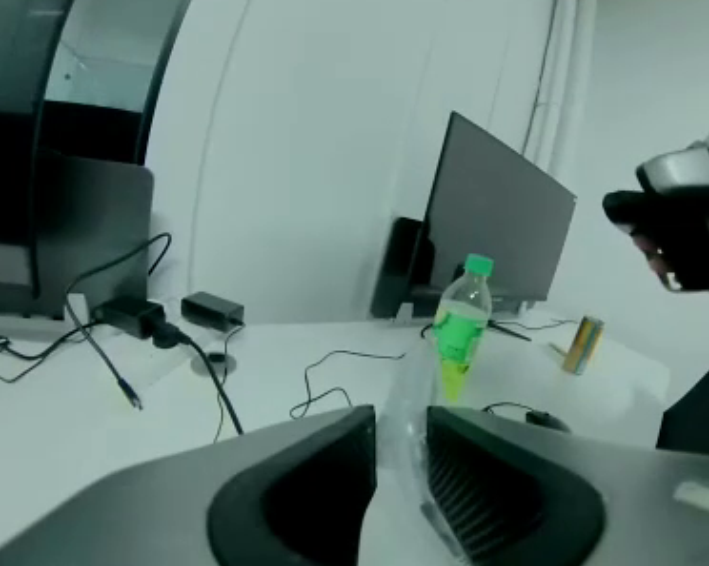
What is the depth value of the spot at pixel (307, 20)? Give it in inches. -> 18.0in
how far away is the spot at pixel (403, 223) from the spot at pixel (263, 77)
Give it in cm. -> 39.8cm
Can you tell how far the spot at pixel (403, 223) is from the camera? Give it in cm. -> 58.5cm
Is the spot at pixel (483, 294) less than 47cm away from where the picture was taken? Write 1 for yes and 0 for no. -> 1
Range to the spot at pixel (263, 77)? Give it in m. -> 0.471m
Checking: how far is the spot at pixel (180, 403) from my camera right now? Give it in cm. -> 32.3cm
